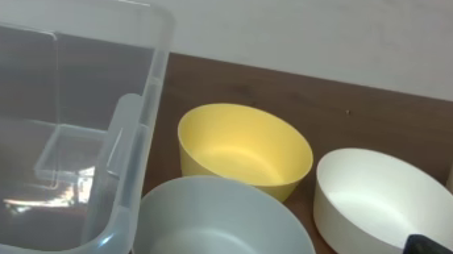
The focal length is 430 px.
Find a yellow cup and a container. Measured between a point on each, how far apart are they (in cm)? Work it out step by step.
Yellow cup: at (242, 146), depth ≈ 42.1 cm
Container: at (26, 61), depth ≈ 36.2 cm
Offset across the image ≈ 20.6 cm
Depth offset = 42.1 − 36.2 = 5.9 cm
Distance = √(offset across the image² + depth offset²) = √(20.6² + 5.9²) = 21.4 cm
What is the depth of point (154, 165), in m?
0.385
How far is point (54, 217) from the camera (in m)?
0.309
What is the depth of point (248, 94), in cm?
53.2
